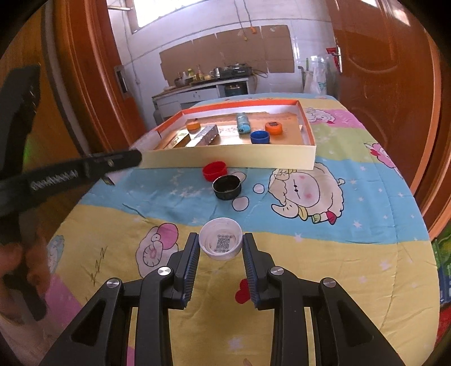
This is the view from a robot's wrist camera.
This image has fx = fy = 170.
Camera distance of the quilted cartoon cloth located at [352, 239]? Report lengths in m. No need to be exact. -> 0.11 m
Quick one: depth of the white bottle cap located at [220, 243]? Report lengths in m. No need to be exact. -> 0.12 m
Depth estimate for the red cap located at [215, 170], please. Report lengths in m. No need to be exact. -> 0.22 m
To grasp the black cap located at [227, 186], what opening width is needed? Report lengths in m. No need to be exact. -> 0.03 m
